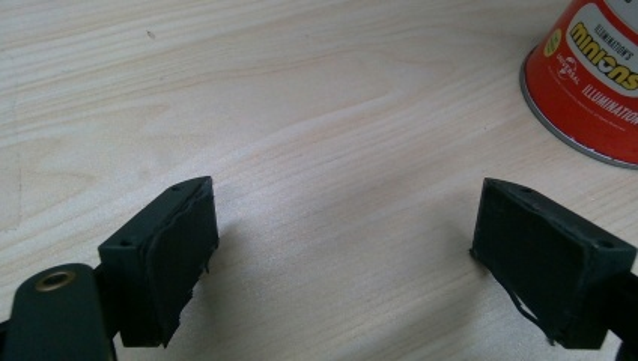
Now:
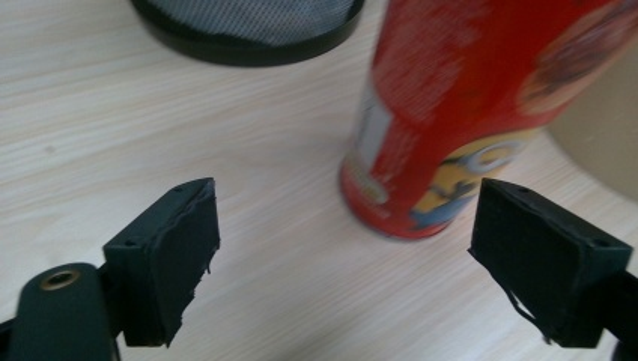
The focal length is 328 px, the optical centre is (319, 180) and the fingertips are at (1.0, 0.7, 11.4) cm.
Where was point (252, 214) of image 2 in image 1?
[408, 119]
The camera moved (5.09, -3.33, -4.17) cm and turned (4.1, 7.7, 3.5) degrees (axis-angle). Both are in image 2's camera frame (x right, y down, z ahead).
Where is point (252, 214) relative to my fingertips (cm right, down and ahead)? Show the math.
Same point in image 1: (408, 119)
Lens distortion: small
With the camera's turn undone = (408, 119) rotated by (-4.1, -7.7, -3.5) degrees = (358, 140)
Shift in x = 358 - 252 = 106 px
Pixels from centre = 358 - 319 = 39 px
Depth = (focal length * move right - pixels from centre * move ahead) / shift = (328 * 5.09 - 39 * (-4.17)) / 106 = (1669.52 - (-162.63)) / 106 = 1832.15 / 106 = 17.3 cm
Right of the camera = (x - centre x) * depth / focal length = (252 - 319) * 17.3 / 328 = -3.5 cm
Down from the camera = (y - centre y) * depth / focal length = (214 - 180) * 17.3 / 328 = 1.8 cm
From the fingertips = (right, down, depth) - fingertips = (-3.5, 1.8, 17.3) - (1.0, 0.7, 11.4) = (-4.5, 1.1, 5.9) cm
Would the fingertips close on that exact spot? no
